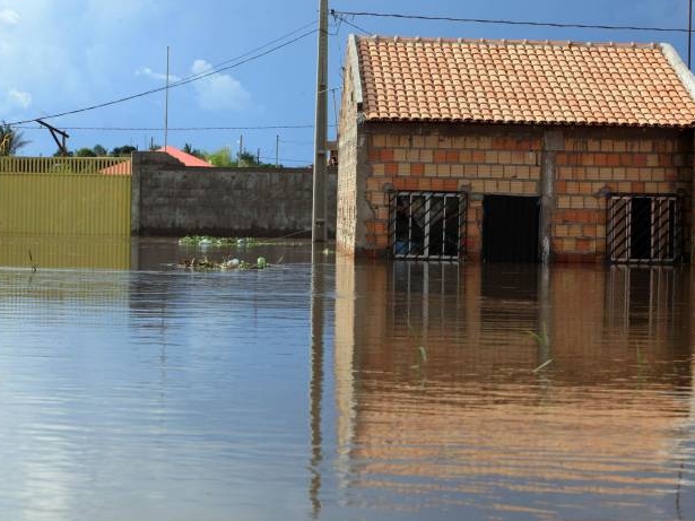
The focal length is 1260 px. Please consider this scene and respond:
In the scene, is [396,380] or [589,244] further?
[589,244]

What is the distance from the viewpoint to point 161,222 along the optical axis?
4043 centimetres

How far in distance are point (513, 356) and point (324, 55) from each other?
24.9m

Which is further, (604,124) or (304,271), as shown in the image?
(604,124)

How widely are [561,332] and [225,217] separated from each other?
98.7ft

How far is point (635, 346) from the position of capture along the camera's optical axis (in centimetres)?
1006

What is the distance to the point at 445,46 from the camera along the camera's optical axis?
29.9 meters

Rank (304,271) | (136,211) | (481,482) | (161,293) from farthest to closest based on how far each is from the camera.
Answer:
1. (136,211)
2. (304,271)
3. (161,293)
4. (481,482)

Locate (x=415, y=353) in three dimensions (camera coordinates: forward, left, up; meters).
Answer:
(9.22, -0.50, -0.68)

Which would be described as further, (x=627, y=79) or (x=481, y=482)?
(x=627, y=79)

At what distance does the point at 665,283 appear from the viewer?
19897 mm

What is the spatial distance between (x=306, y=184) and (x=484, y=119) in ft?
48.5

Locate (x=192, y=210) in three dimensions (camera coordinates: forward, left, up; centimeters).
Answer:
(4034, 494, 159)

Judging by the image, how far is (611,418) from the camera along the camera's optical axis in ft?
21.2

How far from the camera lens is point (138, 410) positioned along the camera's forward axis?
255 inches

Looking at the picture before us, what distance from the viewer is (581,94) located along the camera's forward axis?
1091 inches

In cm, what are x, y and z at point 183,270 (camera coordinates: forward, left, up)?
(2035, 264, -16)

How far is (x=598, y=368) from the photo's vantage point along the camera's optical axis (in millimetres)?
8516

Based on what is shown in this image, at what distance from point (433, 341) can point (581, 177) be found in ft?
57.3

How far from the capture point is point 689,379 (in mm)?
8033

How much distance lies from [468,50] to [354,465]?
25.4 meters

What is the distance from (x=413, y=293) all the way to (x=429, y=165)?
35.3 feet

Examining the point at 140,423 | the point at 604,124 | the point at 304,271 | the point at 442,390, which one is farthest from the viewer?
the point at 604,124
